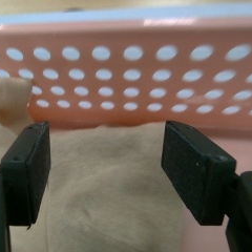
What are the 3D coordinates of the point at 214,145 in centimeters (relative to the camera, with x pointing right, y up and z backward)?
(2.9, -0.7, -8.3)

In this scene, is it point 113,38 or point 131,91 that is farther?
point 131,91

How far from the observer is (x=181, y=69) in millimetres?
118

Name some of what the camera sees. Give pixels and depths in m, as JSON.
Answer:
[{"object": "basket wall", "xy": [128, 79], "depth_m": 0.125}, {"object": "beige cloth", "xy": [103, 200], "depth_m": 0.119}]

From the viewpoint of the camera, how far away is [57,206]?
0.398ft

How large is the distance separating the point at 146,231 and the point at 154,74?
0.079 meters

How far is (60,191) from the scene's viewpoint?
0.124m

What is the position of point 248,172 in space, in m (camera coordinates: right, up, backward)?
(0.036, -0.014, -0.074)

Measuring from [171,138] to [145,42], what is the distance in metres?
0.043

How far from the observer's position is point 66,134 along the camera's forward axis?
13.7 centimetres

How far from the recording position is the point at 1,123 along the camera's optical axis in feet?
0.384

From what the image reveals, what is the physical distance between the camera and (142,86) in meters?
0.130

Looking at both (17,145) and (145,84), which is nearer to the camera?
(17,145)

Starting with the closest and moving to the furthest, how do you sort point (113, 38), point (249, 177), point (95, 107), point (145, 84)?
1. point (249, 177)
2. point (113, 38)
3. point (145, 84)
4. point (95, 107)

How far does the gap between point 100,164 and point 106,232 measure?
3.5 cm

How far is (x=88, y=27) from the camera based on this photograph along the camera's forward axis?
0.098 meters

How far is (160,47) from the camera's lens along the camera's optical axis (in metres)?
0.106

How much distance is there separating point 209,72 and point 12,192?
103 mm
